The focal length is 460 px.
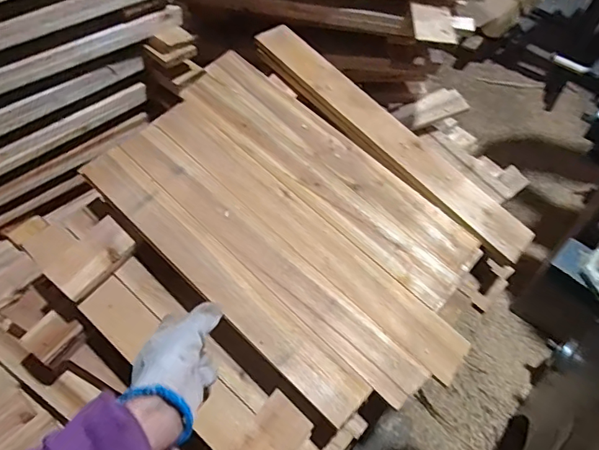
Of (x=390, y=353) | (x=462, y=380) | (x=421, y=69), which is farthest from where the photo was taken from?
(x=462, y=380)

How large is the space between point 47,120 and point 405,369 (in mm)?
651

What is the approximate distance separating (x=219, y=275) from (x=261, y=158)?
0.181 m

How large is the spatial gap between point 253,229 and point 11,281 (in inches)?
17.85

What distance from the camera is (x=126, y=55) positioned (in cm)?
76.2

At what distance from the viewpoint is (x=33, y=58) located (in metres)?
0.667

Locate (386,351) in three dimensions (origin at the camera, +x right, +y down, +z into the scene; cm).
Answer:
(10.3, 15.0, 54.7)

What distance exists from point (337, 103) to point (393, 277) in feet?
0.946

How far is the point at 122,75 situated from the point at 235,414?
571 mm

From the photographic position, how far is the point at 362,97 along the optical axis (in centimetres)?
70.5

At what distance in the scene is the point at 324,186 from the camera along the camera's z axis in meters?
0.648

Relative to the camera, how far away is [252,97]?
0.715m

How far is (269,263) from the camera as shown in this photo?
0.593 m

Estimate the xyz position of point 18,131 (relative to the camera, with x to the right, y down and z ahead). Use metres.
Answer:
(-0.427, -0.142, 0.720)

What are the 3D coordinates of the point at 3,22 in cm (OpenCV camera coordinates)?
(-38.2, -26.1, 61.0)

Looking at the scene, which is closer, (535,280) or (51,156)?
(51,156)

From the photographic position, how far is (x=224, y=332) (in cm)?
55.6

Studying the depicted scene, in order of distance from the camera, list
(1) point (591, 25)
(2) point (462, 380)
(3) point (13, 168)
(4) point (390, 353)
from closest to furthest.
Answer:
1. (4) point (390, 353)
2. (3) point (13, 168)
3. (2) point (462, 380)
4. (1) point (591, 25)

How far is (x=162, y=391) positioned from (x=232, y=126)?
406mm

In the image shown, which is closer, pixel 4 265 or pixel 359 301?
pixel 359 301

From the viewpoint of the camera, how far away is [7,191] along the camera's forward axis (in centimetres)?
76.3

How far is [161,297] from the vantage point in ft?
2.239
